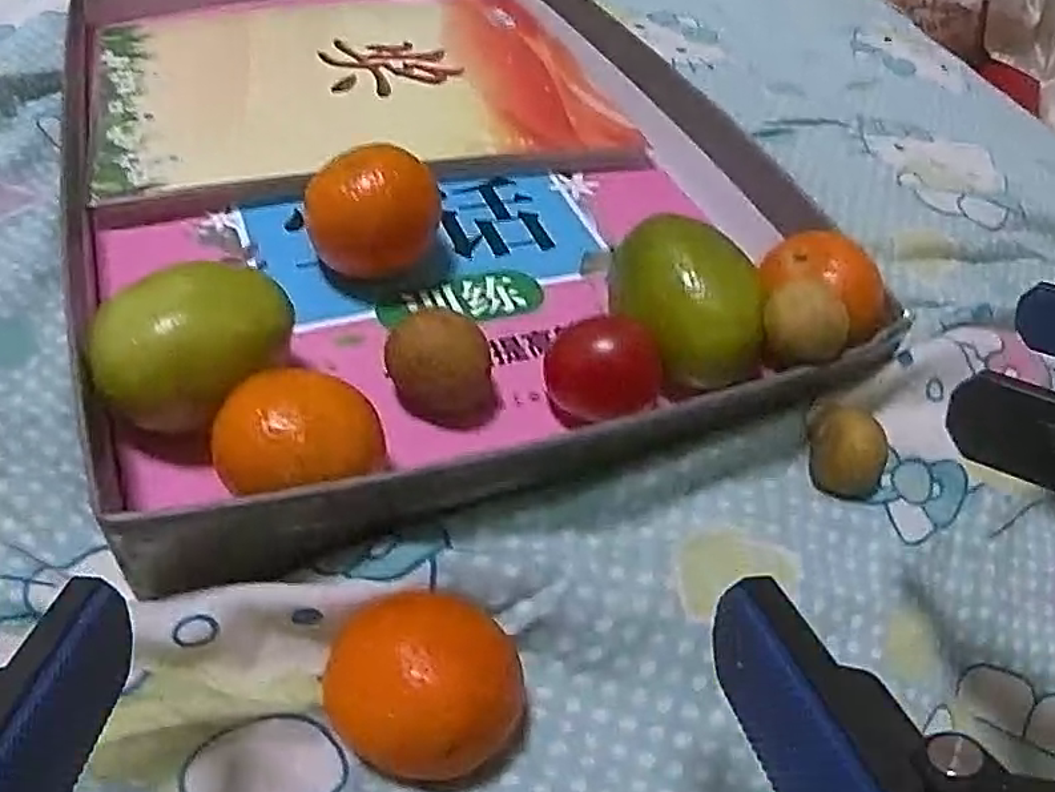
Query: If the red cherry tomato at (603, 364) were pushed toward the right edge of the photo, would it get horizontally farther from the green fruit at (196, 328)?
Result: yes
Query: In a mirror-image copy of the picture, is the red cherry tomato at (603, 364) farther right than the green fruit at (196, 328)?
Result: no
